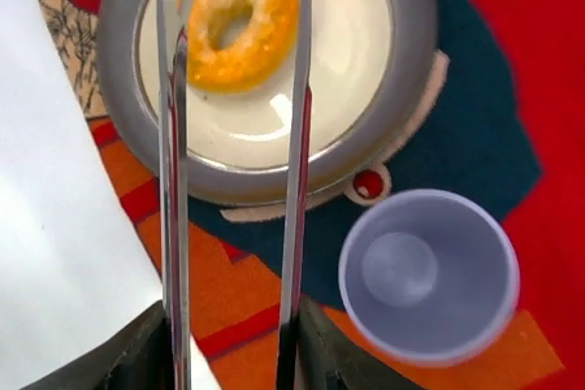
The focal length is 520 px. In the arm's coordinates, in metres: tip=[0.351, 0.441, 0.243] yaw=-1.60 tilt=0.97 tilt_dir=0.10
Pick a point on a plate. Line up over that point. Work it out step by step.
Plate: at (375, 8)
Where the gripper would land: (300, 294)
Offset right in the image: about 0.054 m
Offset up in the image: about 0.181 m
Image right, in the arm's axes = (cos(yaw), sin(yaw)) = (cos(-1.60), sin(-1.60)) = (-0.029, -1.000)
Image up, in the arm's axes = (-sin(yaw), cos(yaw)) = (1.000, -0.029)
Move = offset right * image right + offset up * image up = 0.054 * (-0.029, -1.000) + 0.181 * (1.000, -0.029) = (0.179, -0.059) m
New position = tip + move = (0.351, 0.441) + (0.179, -0.059) = (0.530, 0.382) m
Distance to move = sqrt(0.179^2 + (-0.059)^2) = 0.188 m
Lined up before the move (within 0.02 m)? 0.188 >= 0.02, so no
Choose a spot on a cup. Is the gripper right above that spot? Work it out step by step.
Cup: at (429, 278)
Where the gripper would land: (300, 294)
Offset right in the image: about 0.083 m
Offset up in the image: about 0.008 m
Image right, in the arm's axes = (cos(yaw), sin(yaw)) = (cos(-1.60), sin(-1.60)) = (-0.029, -1.000)
Image up, in the arm's axes = (-sin(yaw), cos(yaw)) = (1.000, -0.029)
Move = offset right * image right + offset up * image up = 0.083 * (-0.029, -1.000) + 0.008 * (1.000, -0.029) = (0.006, -0.083) m
New position = tip + move = (0.351, 0.441) + (0.006, -0.083) = (0.357, 0.358) m
Distance to move = sqrt(0.006^2 + (-0.083)^2) = 0.083 m
Lined up (within 0.02 m)? 0.083 >= 0.02, so no
